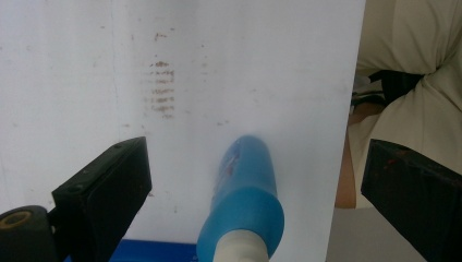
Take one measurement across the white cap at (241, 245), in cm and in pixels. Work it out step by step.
Real size ≈ 2.6 cm
Opposite edges: (217, 245), (265, 245)
Size in the image = 265 − 217 = 48 px
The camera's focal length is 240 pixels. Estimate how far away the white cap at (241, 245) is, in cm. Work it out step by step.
Depth = focal length × real size ÷ size in the image = 240 × 2.6 ÷ 48 = 13.0 cm
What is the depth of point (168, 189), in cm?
32.0
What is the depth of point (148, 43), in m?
0.283
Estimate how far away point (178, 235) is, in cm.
33.4
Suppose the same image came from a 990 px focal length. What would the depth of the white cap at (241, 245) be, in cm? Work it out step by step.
Depth = focal length × real size ÷ size in the image = 990 × 2.6 ÷ 48 = 53.6 cm
